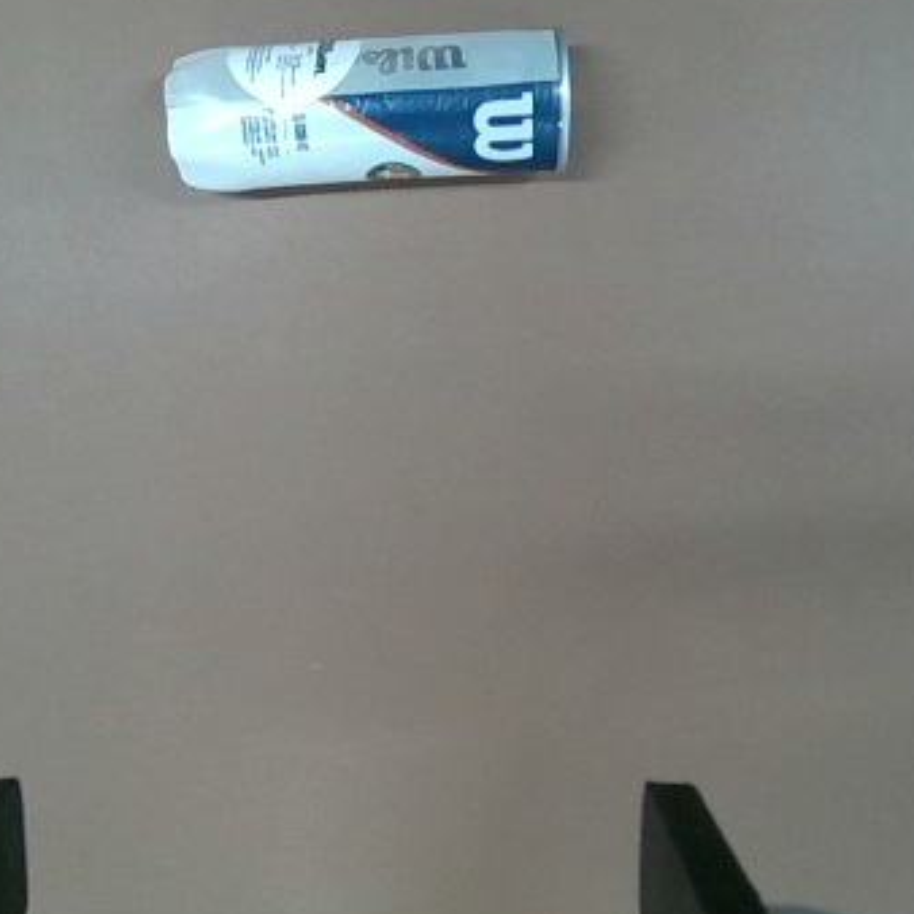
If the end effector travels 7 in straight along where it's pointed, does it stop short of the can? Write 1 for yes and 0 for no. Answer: 1
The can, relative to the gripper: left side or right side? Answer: left
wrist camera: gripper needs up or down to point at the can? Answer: up
